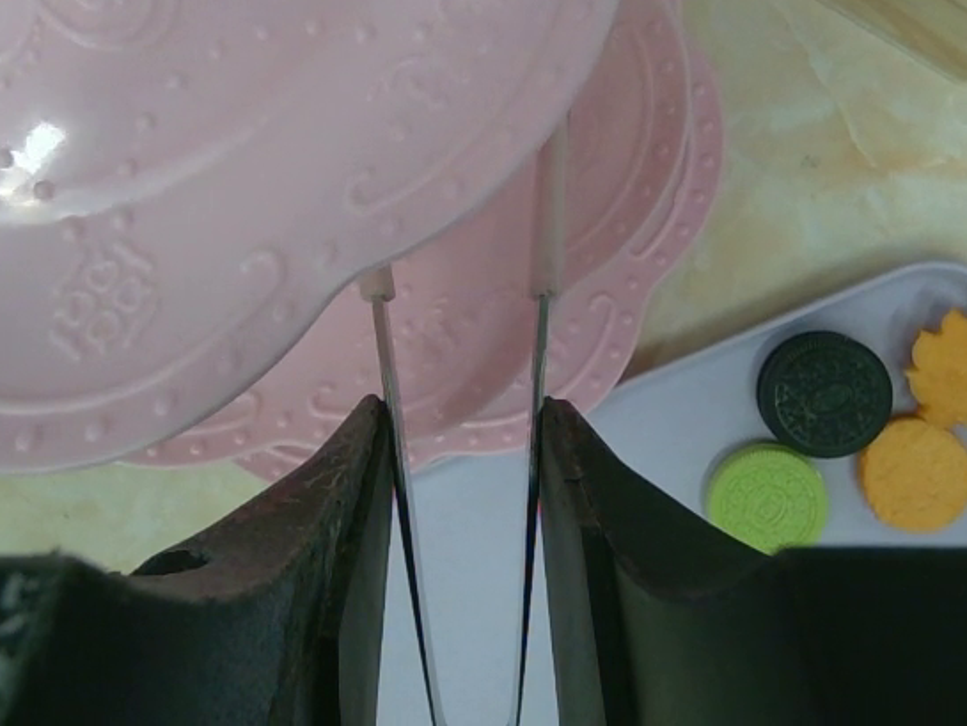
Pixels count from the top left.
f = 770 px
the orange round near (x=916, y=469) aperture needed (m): 0.041
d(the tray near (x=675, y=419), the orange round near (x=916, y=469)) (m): 0.089
